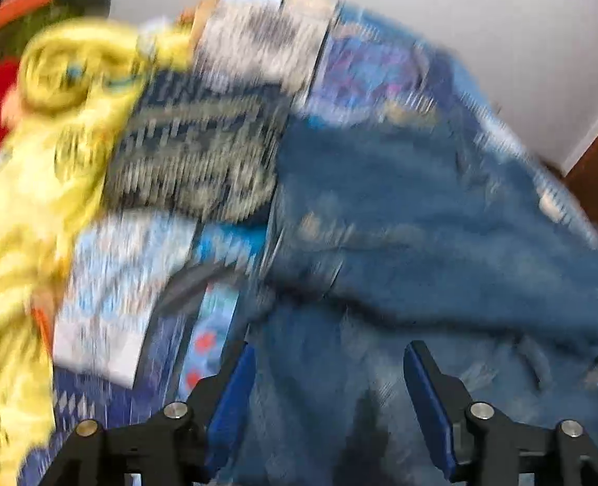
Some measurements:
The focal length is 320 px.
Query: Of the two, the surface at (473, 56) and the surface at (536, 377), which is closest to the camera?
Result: The surface at (536, 377)
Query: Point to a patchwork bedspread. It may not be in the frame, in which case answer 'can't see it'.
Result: (131, 286)
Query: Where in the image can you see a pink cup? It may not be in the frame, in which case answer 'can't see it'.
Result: can't see it
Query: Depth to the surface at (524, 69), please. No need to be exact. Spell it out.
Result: One hundred twenty-seven centimetres
